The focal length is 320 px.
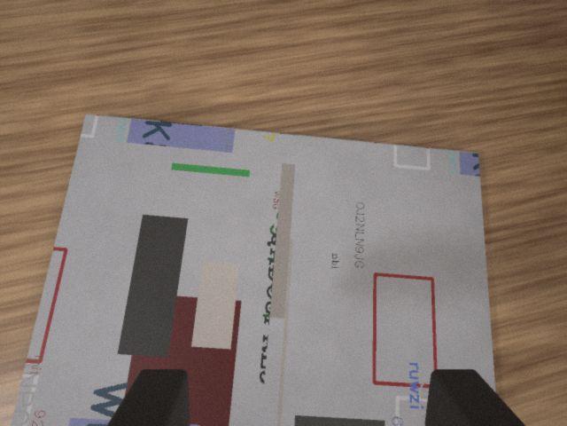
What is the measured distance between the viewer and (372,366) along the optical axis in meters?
0.159

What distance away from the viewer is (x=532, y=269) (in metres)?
0.187

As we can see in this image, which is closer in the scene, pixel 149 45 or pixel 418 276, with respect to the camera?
pixel 418 276

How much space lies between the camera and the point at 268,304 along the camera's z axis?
6.38 inches

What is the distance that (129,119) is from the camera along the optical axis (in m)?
0.180

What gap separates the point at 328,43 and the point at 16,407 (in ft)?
0.857

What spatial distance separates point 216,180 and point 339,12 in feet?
0.487

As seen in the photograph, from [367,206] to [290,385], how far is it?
0.100 metres

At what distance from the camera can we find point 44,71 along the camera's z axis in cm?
19.5

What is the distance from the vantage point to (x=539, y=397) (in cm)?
17.1

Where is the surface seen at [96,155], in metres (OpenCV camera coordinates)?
(-0.102, -0.031, 0.174)

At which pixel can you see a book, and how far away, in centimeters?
(260,277), 16.5 centimeters

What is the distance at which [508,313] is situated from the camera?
18.0 centimetres

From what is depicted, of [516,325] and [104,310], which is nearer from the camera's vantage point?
[104,310]

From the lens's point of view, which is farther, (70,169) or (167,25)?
(167,25)

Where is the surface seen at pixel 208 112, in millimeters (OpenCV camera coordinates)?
(-46, -62, 196)

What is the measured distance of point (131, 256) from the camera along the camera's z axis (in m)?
0.163

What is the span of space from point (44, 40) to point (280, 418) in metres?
0.258
